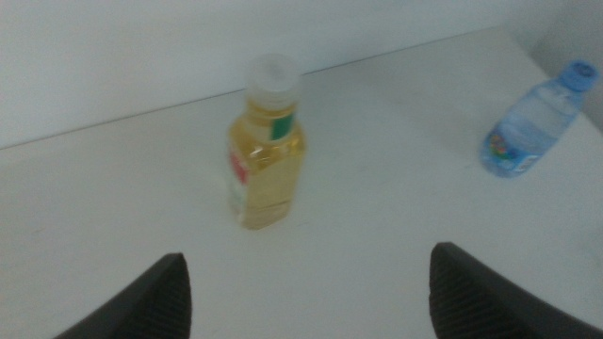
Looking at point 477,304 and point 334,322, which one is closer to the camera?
point 477,304

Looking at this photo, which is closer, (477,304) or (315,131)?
(477,304)

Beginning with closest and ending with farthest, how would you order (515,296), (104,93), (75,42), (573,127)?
1. (515,296)
2. (75,42)
3. (104,93)
4. (573,127)

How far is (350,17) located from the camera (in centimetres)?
54.1

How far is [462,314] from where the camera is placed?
0.319 feet

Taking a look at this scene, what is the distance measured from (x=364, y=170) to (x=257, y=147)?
21.2 centimetres

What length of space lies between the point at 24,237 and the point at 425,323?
413 millimetres

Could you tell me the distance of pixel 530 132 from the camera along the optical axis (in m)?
0.471

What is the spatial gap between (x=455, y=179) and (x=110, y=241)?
1.327ft

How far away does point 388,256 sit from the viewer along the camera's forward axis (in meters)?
0.466

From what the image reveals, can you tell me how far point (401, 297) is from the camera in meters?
0.442

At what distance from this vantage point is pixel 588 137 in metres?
0.602

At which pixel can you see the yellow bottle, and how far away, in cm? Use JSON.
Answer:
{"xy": [265, 150], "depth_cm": 35.0}

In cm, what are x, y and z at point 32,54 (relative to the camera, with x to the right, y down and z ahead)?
(-25.2, -10.8, 39.3)

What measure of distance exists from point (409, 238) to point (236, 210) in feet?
0.643

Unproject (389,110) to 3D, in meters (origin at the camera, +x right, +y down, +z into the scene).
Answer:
(0.115, -0.085, 0.590)

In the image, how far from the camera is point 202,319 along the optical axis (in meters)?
0.408

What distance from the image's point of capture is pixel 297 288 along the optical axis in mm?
434
